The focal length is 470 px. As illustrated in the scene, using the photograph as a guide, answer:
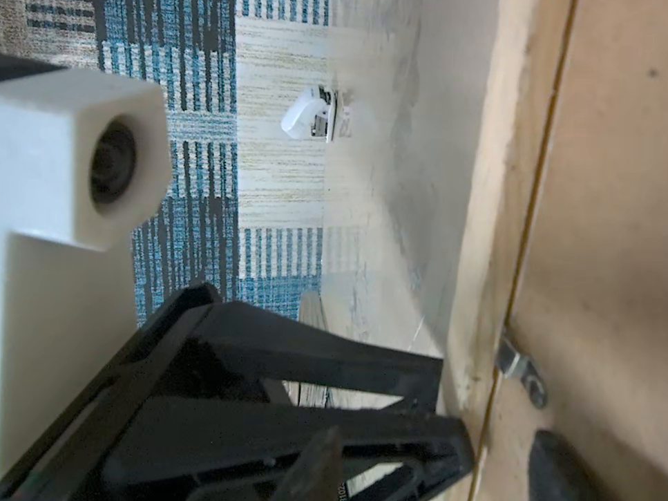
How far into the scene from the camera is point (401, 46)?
0.741ft

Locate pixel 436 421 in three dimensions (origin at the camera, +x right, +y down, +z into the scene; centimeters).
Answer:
(2.8, 4.1, 12.3)

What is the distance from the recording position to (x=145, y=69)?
1.905 ft

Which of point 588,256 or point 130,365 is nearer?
point 588,256

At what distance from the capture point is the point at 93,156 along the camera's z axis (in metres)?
0.113

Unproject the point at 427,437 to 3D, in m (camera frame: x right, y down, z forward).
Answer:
(0.025, 0.044, 0.121)

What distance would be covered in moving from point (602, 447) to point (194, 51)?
1.963ft

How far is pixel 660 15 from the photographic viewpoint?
54mm

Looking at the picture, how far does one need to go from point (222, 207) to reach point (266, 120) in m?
0.123

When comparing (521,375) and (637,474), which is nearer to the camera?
(637,474)

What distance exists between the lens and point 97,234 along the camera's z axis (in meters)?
0.113

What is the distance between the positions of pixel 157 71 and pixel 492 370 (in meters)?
0.574

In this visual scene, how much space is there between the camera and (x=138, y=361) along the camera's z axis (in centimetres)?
15.9

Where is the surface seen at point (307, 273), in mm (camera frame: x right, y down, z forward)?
(-31, 29, 707)

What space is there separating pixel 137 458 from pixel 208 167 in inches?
21.38

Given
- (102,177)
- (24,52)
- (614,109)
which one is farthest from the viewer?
(24,52)

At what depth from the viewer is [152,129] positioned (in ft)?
0.411

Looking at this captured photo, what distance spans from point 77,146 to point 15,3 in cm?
56.9

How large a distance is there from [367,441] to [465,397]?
2.6 cm

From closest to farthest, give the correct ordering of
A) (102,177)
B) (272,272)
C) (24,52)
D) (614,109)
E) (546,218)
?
1. (614,109)
2. (546,218)
3. (102,177)
4. (24,52)
5. (272,272)

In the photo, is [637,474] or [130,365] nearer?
[637,474]

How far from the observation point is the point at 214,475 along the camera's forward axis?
126mm

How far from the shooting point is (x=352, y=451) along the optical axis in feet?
0.416
